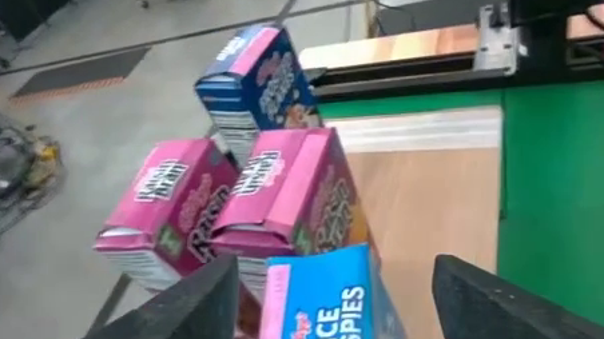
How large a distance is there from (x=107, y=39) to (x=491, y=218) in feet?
14.498

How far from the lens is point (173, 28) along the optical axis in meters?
3.683

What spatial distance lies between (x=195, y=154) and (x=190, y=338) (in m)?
0.170

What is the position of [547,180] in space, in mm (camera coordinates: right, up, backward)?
(263, -13, -464)

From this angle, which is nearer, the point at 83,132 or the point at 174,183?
the point at 174,183

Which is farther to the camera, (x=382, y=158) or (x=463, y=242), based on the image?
(x=382, y=158)

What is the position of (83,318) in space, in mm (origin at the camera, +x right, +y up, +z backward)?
(-893, -608, -1714)

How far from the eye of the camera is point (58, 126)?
311.5 cm

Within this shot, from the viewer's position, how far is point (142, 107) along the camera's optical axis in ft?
9.400

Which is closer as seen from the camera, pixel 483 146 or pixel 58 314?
pixel 483 146

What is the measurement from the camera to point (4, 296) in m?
1.988

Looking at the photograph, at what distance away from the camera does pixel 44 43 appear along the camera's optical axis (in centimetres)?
468.6

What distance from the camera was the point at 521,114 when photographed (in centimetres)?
54.6

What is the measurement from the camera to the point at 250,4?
3455 millimetres

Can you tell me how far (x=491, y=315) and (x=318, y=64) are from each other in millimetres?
733

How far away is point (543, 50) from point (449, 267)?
554 mm

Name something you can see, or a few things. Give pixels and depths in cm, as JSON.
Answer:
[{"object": "shelf board", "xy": [434, 200], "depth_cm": 31.0}]

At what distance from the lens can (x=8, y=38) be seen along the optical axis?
181.95 inches
